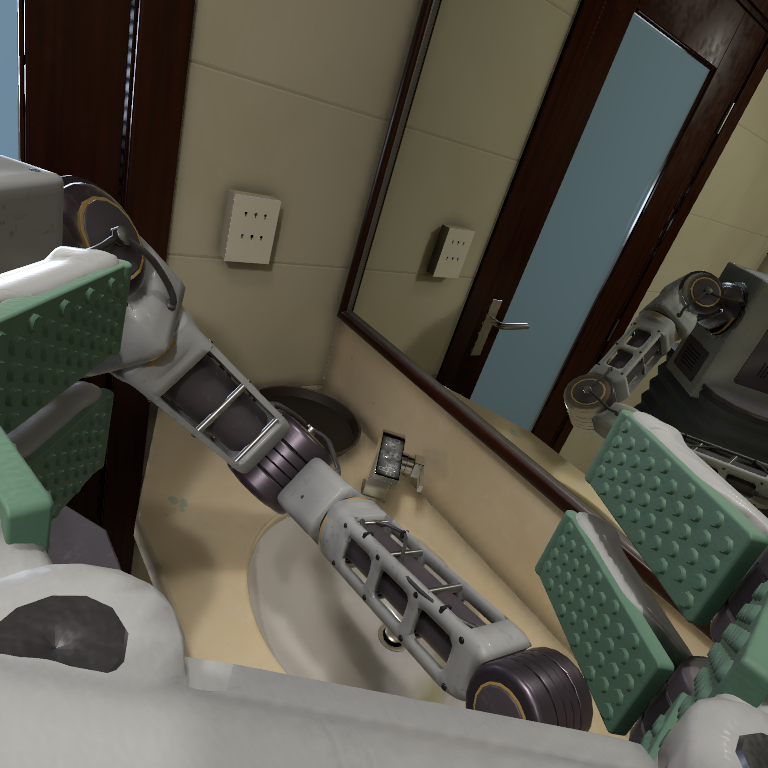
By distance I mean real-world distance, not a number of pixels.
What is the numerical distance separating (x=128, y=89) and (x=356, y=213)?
1.516ft

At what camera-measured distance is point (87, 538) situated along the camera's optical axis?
0.408m

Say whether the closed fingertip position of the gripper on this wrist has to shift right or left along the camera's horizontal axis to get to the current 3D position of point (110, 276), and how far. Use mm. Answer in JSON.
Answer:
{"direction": "left", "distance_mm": 46}

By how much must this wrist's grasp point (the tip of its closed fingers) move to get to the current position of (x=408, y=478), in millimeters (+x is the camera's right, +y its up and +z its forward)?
(55, -179, 970)

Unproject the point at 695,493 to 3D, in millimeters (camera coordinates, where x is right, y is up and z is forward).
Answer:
(57, -20, 100)

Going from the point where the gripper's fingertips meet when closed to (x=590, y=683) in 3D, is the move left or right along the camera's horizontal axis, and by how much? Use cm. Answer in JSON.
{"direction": "right", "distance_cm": 4.9}

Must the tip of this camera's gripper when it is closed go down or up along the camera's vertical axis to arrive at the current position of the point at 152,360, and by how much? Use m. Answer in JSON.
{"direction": "up", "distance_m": 0.033}

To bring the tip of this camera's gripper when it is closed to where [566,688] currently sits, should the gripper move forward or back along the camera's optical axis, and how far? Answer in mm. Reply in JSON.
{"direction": "forward", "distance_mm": 278}

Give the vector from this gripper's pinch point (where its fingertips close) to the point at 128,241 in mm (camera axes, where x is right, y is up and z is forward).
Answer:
(-199, 126, 304)

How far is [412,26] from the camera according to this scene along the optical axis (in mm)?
970

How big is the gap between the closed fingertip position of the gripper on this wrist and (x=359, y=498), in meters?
0.498

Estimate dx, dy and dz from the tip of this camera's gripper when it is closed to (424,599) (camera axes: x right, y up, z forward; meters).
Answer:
(0.041, -0.177, 0.347)

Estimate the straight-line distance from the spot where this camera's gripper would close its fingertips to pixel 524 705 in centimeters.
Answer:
35.1

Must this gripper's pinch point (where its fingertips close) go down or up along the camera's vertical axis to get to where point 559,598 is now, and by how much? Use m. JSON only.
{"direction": "down", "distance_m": 0.040}

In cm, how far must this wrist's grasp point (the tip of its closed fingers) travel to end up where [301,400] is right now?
112.6

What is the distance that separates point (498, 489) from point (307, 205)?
634 mm

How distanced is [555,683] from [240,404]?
40.1 cm

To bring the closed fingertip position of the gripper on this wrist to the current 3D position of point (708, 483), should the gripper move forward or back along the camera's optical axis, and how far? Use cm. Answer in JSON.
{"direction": "back", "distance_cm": 2.8}

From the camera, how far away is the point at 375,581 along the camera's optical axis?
52.8 cm

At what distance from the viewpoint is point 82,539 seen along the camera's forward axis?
1.332ft
